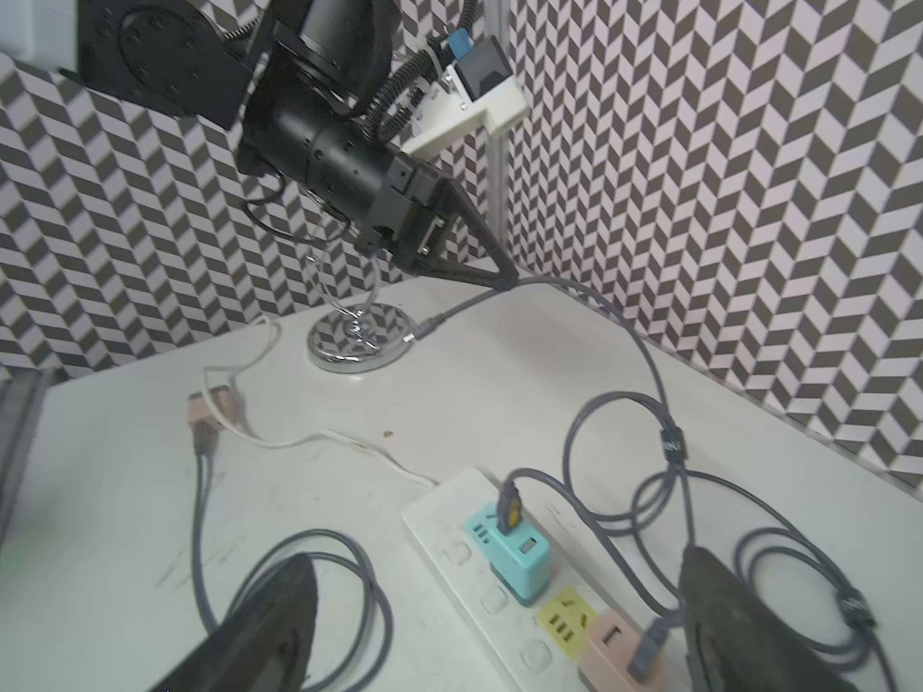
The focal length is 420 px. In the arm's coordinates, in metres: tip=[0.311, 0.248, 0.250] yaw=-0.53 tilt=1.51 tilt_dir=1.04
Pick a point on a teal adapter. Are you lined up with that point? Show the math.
Teal adapter: at (505, 545)
Going straight down, the gripper lands: below the picture
Error right in the picture ≈ 0.020 m
Error up in the picture ≈ 0.117 m
Picture right, in the arm's axes = (cos(yaw), sin(yaw)) = (cos(-0.53), sin(-0.53)) = (0.863, -0.506)
Picture up, in the arm's axes = (-sin(yaw), cos(yaw)) = (0.506, 0.863)
Move = error right × picture right + error up × picture up = 0.020 × (0.863, -0.506) + 0.117 × (0.506, 0.863) = (0.076, 0.091) m
Goal = tip + move = (0.311, 0.248) + (0.076, 0.091) = (0.387, 0.339) m
Distance to move = √(0.076² + 0.091²) = 0.119 m
Lined up (within 0.02 m)? 0.119 ≥ 0.02, so no
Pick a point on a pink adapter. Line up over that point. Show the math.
Pink adapter: at (616, 646)
Going straight down, the gripper lands: below the picture
Error right in the picture ≈ 0.075 m
Error up in the picture ≈ 0.061 m
Picture right, in the arm's axes = (cos(yaw), sin(yaw)) = (cos(-0.53), sin(-0.53)) = (0.863, -0.506)
Picture up, in the arm's axes = (-sin(yaw), cos(yaw)) = (0.506, 0.863)
Move = error right × picture right + error up × picture up = 0.075 × (0.863, -0.506) + 0.061 × (0.506, 0.863) = (0.096, 0.015) m
Goal = tip + move = (0.311, 0.248) + (0.096, 0.015) = (0.407, 0.263) m
Distance to move = √(0.096² + 0.015²) = 0.097 m
Lined up to begin with (within 0.02 m)? 0.097 ≥ 0.02, so no
